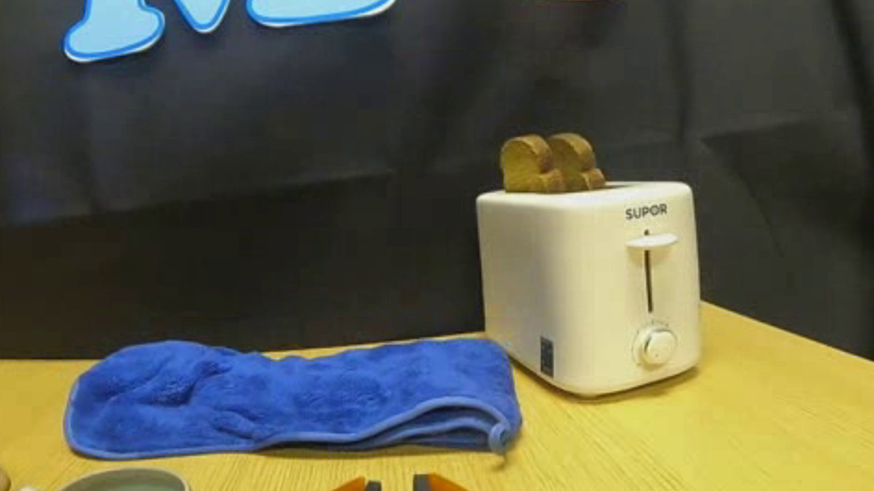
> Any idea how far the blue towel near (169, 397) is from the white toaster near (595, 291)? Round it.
Approximately 33 cm
